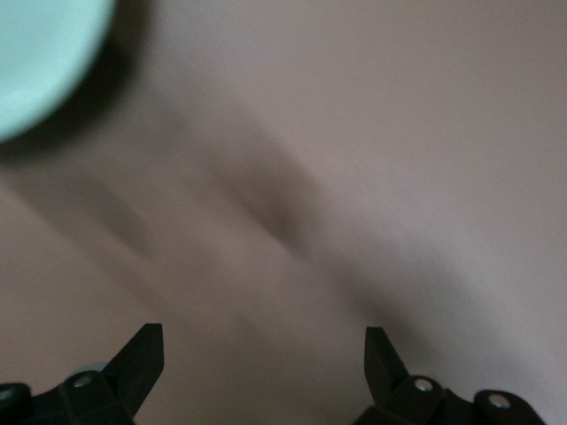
To bring the fingertips to the plate at <41, 53>, the gripper must move 11cm to the left, 14cm up and 1cm forward.
